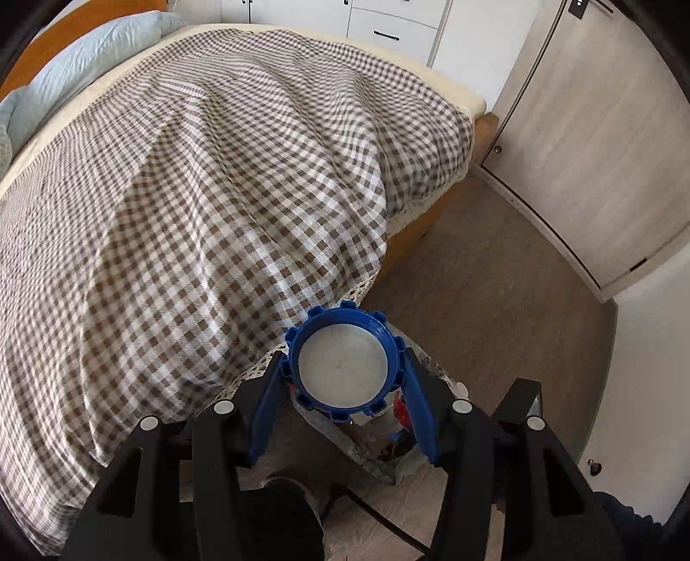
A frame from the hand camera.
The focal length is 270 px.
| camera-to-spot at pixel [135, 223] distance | 17.7 centimetres |
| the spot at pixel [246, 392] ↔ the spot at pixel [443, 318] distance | 67.6 centimetres |
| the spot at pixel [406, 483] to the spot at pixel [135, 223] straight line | 70.0 centimetres |
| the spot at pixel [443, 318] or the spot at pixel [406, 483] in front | the spot at pixel [406, 483] |
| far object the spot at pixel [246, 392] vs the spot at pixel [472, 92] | the spot at pixel [472, 92] |
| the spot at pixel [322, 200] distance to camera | 20.5 centimetres |
